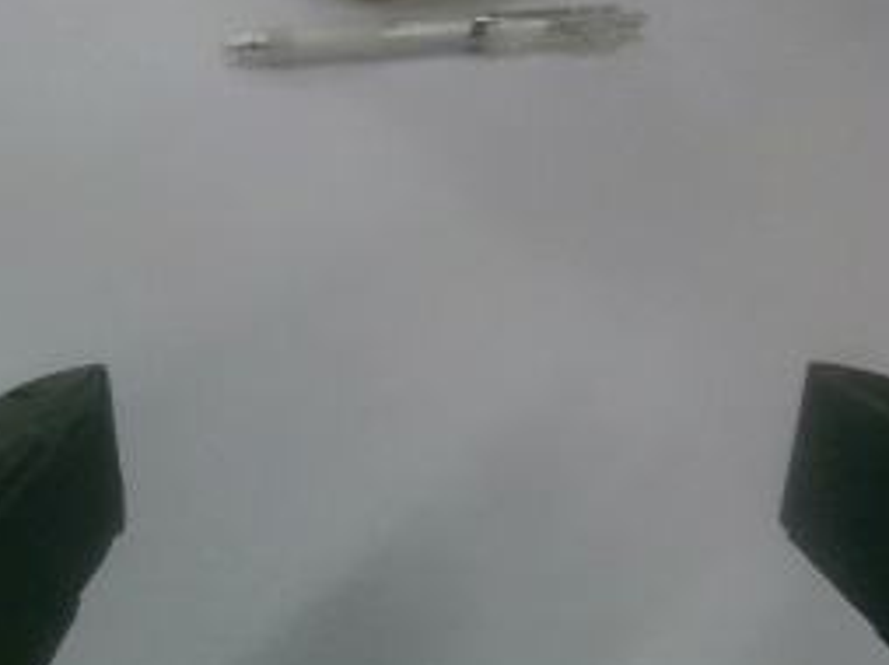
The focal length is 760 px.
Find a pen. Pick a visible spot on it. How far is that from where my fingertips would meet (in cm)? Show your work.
Where the fingertips would meet: pixel (443, 401), depth ≈ 11.4 cm
Pen: pixel (432, 40), depth ≈ 26.4 cm
Forward = object depth − fingertip depth = 26.4 − 11.4 = 15.0 cm
Right of the fingertips ≈ 0.9 cm
Down from the fingertips ≈ -11.6 cm
Distance = √(forward² + right² + down²) = √(15.0² + 0.9² + (-11.6)²) = 19.0 cm
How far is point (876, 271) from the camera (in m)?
0.206
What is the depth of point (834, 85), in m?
0.259
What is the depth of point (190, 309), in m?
0.192
